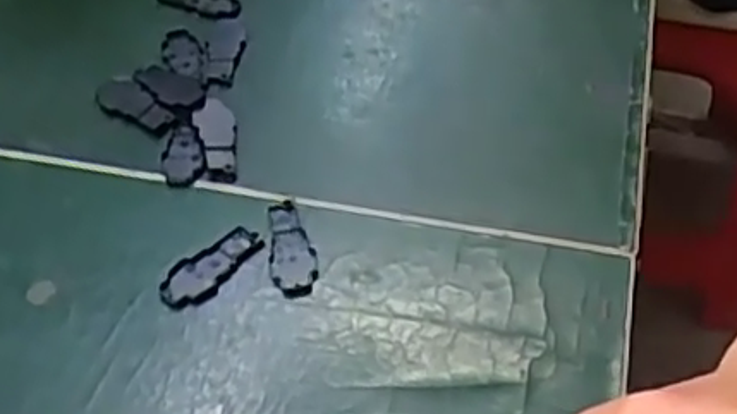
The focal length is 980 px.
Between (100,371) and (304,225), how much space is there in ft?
0.280

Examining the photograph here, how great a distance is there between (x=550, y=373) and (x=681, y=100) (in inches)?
47.21

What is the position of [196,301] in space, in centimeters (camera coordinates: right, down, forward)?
(-5.8, 3.2, 33.1)

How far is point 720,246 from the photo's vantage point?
112.2 centimetres

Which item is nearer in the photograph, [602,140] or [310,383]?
[310,383]

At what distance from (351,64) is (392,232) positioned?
100 millimetres

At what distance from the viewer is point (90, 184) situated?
0.372m

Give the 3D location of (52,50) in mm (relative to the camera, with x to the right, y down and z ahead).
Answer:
(-140, -69, 433)

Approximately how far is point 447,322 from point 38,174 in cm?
17.0

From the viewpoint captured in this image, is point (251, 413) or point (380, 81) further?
point (380, 81)

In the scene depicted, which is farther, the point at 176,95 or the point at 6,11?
the point at 6,11

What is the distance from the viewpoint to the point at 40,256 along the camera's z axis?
0.346 metres

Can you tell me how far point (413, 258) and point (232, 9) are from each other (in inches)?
6.48

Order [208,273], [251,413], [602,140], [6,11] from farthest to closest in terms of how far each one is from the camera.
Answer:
[6,11]
[602,140]
[208,273]
[251,413]

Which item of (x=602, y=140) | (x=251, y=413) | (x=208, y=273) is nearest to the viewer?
(x=251, y=413)

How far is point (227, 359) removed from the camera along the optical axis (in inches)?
12.43

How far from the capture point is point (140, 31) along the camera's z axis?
1.426 feet

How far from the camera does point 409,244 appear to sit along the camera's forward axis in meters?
0.339

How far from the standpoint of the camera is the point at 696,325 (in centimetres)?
119.5

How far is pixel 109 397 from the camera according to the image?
30.9 centimetres

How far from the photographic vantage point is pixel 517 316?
31.7 cm

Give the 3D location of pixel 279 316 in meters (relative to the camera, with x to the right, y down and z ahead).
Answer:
(-0.030, 0.036, 0.326)
